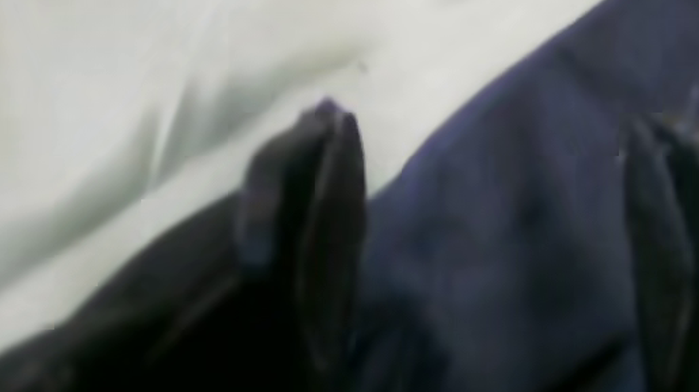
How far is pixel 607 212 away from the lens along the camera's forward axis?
7.38 inches

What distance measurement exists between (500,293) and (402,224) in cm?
3.2

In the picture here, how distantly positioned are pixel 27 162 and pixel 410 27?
0.108 m

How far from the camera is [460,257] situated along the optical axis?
7.57 inches

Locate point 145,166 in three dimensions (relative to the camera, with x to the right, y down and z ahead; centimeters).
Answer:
(-5.2, -0.8, 21.3)

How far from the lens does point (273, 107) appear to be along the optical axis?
20.9 cm

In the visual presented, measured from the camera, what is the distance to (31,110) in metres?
0.219

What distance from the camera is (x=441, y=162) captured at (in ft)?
0.651

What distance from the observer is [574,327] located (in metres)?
0.183

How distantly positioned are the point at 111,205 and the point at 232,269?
5.44 inches

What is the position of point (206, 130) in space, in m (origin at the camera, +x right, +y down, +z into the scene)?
(-0.036, -0.017, 0.211)

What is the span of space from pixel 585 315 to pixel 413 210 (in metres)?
0.053

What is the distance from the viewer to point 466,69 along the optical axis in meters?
0.203

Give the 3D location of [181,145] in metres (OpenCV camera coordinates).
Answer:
(-0.043, -0.013, 0.212)

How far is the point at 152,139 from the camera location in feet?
0.700

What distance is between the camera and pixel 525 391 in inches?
7.23

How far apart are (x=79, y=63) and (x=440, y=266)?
0.369ft

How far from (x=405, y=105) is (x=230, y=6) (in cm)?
5.6
